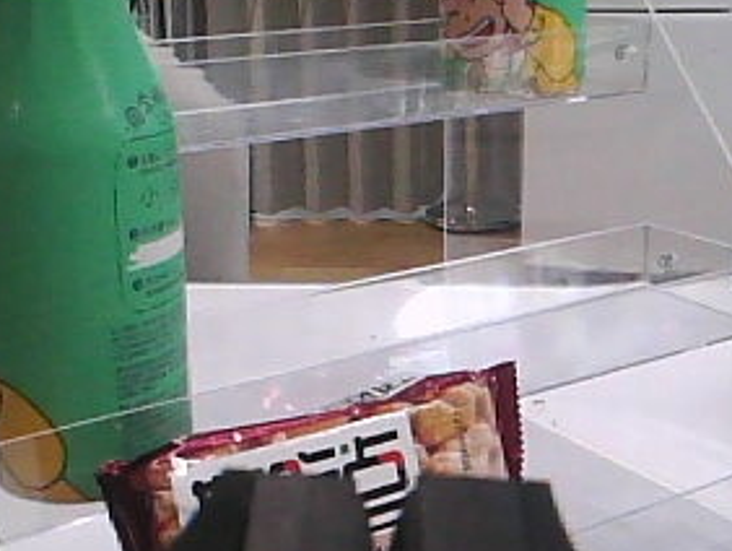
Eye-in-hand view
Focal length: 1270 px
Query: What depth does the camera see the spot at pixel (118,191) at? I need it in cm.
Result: The camera is 37 centimeters from the spot at pixel (118,191).
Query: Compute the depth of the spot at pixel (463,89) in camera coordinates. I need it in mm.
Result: Roughly 523 millimeters from the viewpoint.
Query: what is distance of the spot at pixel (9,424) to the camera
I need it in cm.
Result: Somewhere near 38 centimeters.
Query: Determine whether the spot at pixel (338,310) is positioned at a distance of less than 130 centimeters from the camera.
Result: yes
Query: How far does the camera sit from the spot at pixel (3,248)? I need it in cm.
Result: Around 37 centimeters.
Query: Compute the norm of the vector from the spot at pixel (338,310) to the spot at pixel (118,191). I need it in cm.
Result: 55 centimeters or so.
